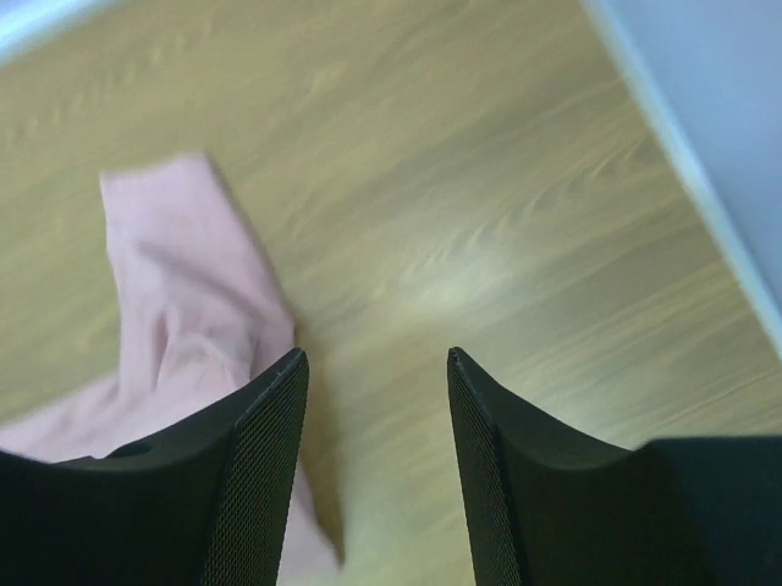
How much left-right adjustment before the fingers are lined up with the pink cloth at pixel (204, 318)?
Left: 0.131 m
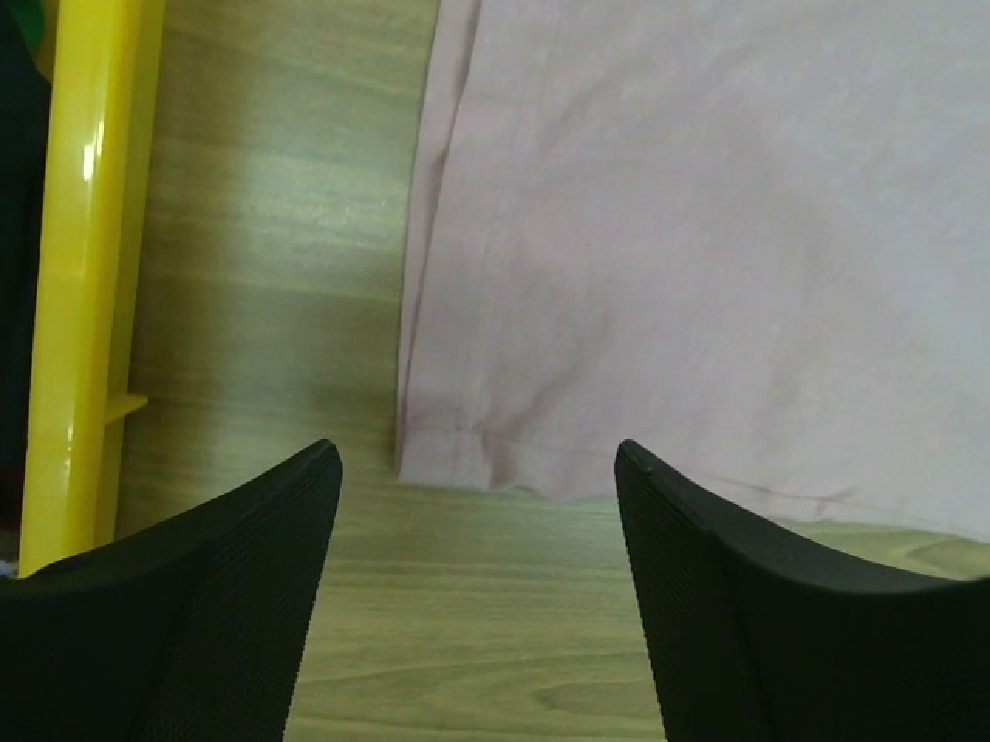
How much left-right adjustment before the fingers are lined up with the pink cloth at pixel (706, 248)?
Right: 0.081 m
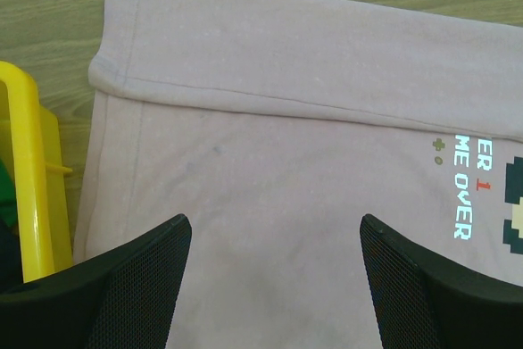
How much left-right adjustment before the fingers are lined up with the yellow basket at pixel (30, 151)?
Left: 0.144 m
